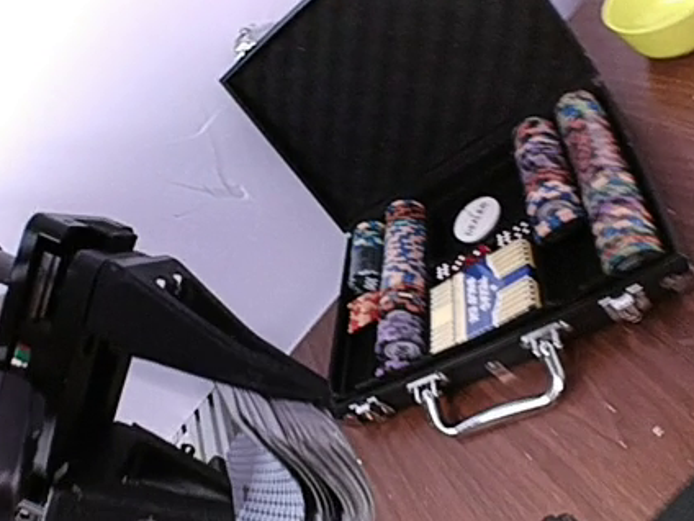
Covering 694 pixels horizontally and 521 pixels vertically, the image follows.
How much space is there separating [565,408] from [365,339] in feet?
0.625

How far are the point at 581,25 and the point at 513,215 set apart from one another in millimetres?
266

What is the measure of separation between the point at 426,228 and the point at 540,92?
6.28 inches

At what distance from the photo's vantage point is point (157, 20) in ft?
1.623

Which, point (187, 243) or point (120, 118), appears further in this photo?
point (187, 243)

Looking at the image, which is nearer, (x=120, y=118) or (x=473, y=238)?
(x=473, y=238)

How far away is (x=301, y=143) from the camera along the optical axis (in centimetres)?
54.2

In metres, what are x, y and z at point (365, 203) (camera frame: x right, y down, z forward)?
(0.019, -0.057, 0.556)

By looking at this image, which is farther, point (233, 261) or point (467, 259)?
point (233, 261)

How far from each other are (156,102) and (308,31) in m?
0.171

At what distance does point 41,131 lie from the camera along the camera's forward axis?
1.620ft

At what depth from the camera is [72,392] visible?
148 mm

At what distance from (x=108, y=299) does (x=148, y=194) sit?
0.447 m

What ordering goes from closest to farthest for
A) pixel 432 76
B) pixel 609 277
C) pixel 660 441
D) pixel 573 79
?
pixel 660 441 < pixel 609 277 < pixel 573 79 < pixel 432 76

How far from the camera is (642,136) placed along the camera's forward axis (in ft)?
1.269

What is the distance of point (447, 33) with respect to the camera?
44.7cm

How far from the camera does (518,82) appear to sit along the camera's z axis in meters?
0.450

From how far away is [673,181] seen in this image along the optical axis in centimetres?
34.3

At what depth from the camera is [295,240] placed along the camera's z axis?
62.5 cm

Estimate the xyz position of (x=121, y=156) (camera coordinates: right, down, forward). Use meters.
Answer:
(-0.231, -0.106, 0.533)

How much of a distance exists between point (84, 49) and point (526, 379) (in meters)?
0.492

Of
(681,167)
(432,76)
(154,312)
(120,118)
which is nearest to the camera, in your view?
(154,312)

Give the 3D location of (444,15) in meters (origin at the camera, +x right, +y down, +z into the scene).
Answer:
(0.084, -0.209, 0.440)
